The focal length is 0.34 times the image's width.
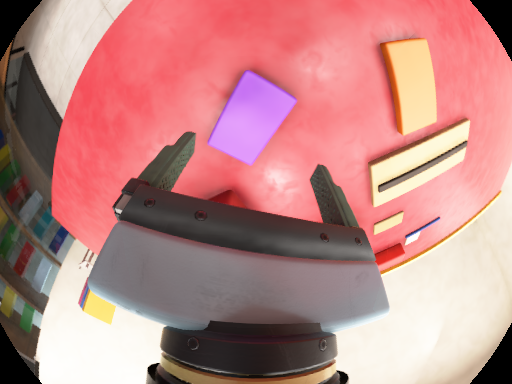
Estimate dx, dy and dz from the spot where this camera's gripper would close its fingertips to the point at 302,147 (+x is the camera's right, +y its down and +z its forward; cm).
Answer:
(6.4, -3.1, 8.2)

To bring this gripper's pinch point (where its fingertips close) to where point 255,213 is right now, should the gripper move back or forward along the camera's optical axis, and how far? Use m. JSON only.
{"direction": "back", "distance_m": 0.082}

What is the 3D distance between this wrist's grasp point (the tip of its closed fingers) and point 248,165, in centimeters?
10.6

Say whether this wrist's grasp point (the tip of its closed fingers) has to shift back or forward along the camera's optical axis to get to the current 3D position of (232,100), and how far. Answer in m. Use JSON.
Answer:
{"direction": "forward", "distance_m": 0.029}

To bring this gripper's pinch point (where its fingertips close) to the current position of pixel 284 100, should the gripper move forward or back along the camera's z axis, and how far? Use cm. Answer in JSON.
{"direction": "forward", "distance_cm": 2.7}

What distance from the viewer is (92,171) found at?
0.261 meters

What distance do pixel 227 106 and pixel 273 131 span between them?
2.50 inches

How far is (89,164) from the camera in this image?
24.8 cm

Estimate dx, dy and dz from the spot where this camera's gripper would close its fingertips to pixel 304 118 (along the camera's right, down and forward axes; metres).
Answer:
(0.062, -0.064, 0.054)

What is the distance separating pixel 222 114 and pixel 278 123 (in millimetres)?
68

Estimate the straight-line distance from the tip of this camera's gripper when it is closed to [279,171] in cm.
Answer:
11.6

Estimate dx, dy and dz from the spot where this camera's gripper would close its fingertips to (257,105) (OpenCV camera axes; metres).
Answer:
(0.001, -0.068, 0.033)

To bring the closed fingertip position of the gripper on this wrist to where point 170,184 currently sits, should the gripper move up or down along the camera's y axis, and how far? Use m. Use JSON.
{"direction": "down", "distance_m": 0.026}

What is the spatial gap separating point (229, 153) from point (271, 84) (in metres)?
0.104

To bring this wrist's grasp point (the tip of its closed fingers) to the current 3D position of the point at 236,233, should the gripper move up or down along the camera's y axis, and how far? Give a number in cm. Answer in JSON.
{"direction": "down", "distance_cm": 4.6}

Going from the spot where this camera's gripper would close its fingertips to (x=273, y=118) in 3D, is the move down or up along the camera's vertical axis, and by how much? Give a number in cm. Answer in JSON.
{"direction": "up", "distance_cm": 5.6}

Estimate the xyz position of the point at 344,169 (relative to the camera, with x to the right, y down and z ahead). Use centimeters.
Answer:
(14.2, -3.6, 25.2)

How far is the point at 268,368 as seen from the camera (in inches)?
0.90

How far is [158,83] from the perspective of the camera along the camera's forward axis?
0.170 meters

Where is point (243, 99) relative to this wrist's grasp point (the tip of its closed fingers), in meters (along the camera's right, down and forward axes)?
(-0.015, -0.074, 0.028)
